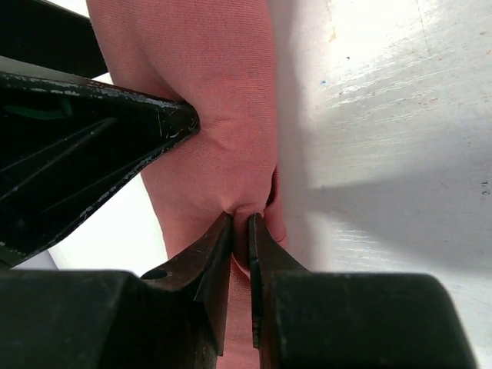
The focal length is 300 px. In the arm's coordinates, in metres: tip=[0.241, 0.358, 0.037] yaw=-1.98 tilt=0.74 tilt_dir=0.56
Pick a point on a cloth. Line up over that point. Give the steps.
Cloth: pixel (204, 53)
Where the gripper would land: (273, 197)
Gap right in the picture: about -0.012 m
Gap up in the picture: about 0.075 m
Picture right, in the arm's axes = (cos(yaw), sin(yaw)) = (cos(-1.98), sin(-1.98)) = (-0.398, -0.917)
Picture up, in the arm's axes = (-sin(yaw), cos(yaw)) = (0.917, -0.398)
Move = gap right * picture right + gap up * picture up = -0.012 * (-0.398, -0.917) + 0.075 * (0.917, -0.398) = (0.074, -0.019) m
Goal = tip + move = (0.241, 0.358) + (0.074, -0.019) = (0.315, 0.339) m
Distance to move = sqrt(0.074^2 + (-0.019)^2) = 0.076 m
Already lined up (within 0.02 m)? 0.076 >= 0.02, so no
